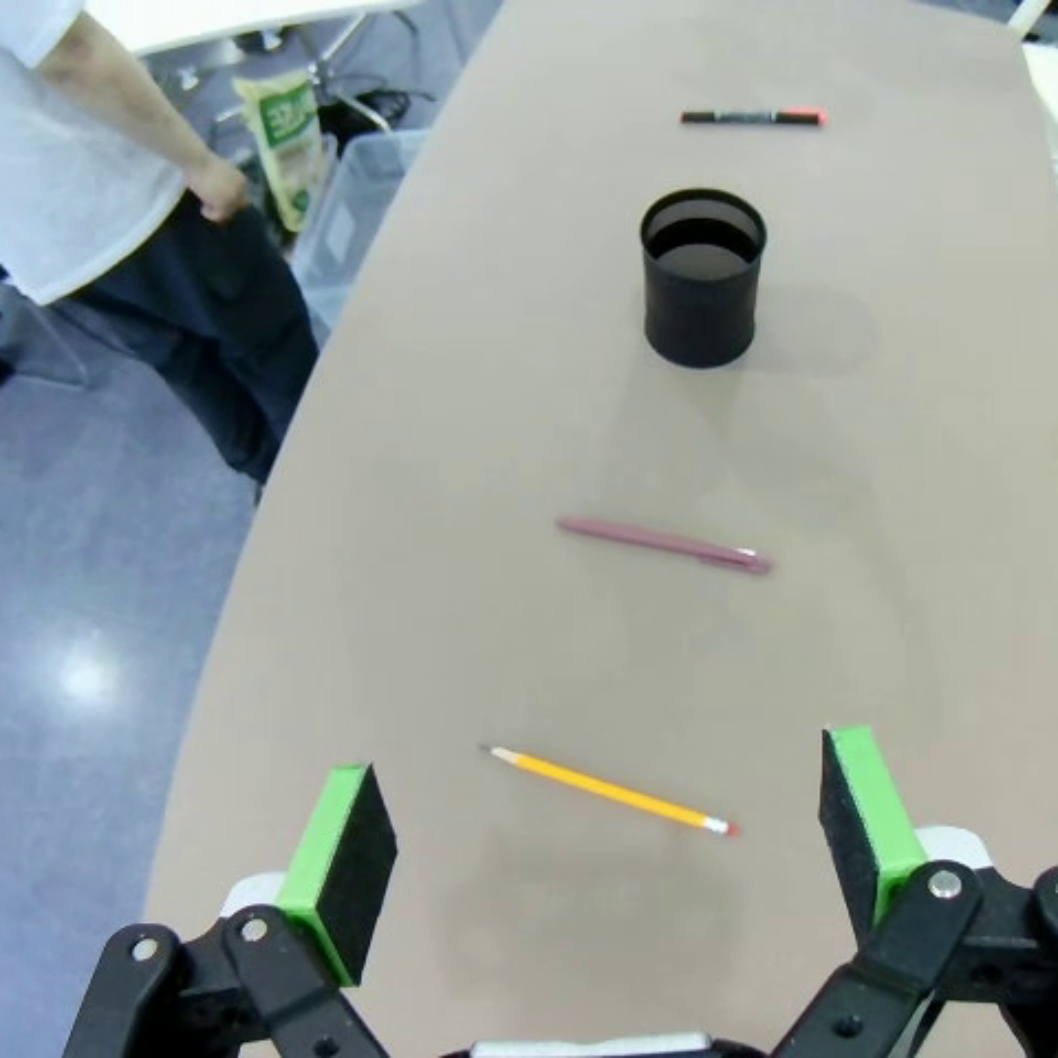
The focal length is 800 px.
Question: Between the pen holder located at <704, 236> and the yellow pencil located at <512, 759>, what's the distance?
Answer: 370 mm

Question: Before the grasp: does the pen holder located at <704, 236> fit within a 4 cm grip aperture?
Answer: no

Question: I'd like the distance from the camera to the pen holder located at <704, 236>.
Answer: 525 mm

